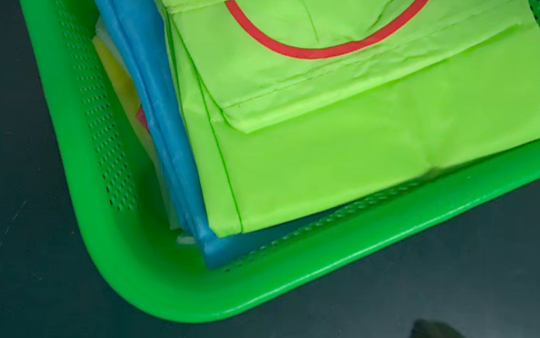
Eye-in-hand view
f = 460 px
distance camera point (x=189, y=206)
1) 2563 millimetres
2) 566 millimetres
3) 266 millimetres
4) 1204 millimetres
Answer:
3
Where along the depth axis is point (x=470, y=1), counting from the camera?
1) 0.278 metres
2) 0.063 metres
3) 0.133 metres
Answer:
1
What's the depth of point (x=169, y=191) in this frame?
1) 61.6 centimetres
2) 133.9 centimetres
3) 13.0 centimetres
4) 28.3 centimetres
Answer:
4
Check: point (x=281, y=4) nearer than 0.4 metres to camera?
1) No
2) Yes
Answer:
2
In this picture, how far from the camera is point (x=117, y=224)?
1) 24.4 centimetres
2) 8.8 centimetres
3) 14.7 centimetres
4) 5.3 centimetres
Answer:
1
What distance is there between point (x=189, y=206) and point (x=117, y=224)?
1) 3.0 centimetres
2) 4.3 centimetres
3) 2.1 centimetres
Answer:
2
